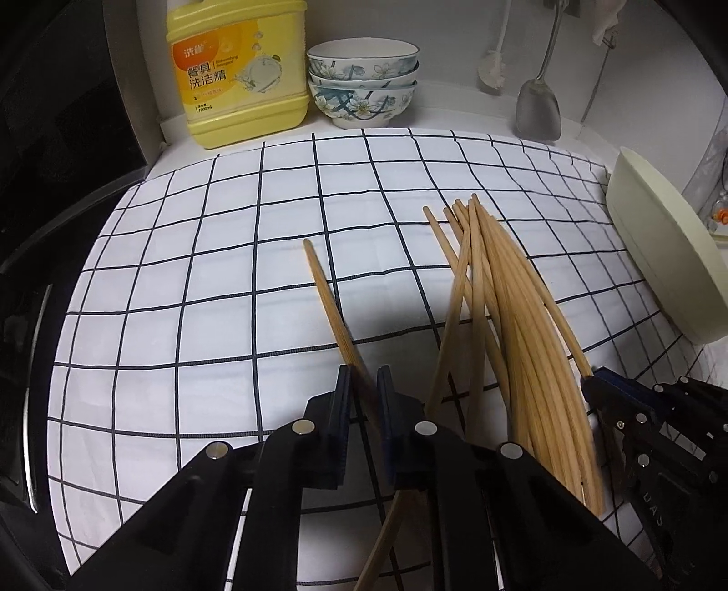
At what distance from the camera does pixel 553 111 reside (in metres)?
0.261

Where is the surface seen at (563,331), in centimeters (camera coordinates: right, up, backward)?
(12.8, -1.8, -14.5)

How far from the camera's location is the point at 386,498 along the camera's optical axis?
3.97 inches

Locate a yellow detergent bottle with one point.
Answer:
(241, 72)

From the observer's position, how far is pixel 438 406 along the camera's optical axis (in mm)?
124

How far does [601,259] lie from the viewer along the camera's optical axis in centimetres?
18.8

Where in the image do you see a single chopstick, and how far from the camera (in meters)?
(327, 300), 0.152 meters

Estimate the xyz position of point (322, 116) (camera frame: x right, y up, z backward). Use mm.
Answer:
(-52, 232, -288)

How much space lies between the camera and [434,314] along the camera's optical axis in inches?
5.89

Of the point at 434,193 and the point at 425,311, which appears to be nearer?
the point at 425,311

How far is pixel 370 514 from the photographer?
0.096 meters

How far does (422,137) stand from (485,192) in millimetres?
87

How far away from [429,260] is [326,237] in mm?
67

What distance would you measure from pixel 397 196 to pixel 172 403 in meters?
0.205

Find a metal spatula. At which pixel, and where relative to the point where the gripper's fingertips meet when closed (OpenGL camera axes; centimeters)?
[539, 104], offset (24.6, 31.4, -12.6)

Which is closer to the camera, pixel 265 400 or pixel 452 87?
pixel 265 400

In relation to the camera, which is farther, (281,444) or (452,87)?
(452,87)

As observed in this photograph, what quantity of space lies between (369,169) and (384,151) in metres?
0.032

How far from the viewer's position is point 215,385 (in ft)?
0.405

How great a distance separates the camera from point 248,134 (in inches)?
9.80

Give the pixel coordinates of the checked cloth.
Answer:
(204, 282)
